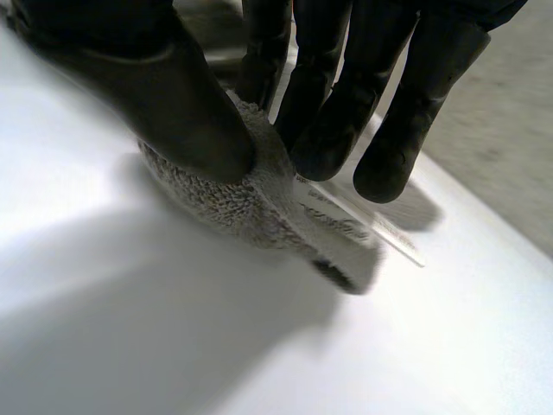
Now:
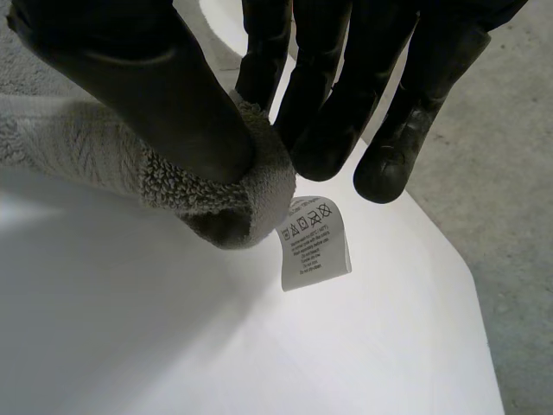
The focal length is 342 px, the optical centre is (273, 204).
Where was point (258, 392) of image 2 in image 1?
out of view
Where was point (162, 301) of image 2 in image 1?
out of view
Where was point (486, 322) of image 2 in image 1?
out of view
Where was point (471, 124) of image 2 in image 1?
out of view
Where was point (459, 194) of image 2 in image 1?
out of view
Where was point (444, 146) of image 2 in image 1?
out of view
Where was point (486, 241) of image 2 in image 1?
out of view
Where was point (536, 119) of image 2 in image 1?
out of view
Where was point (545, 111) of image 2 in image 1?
out of view
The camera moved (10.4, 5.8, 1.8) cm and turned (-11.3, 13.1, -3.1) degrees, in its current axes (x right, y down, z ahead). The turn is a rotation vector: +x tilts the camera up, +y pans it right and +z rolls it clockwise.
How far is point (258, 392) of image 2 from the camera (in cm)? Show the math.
Same point in image 1: out of view, so can't triangulate
Depth ≈ 16.1 cm
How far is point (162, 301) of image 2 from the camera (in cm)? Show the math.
Same point in image 1: out of view, so can't triangulate
Depth ≈ 15.6 cm
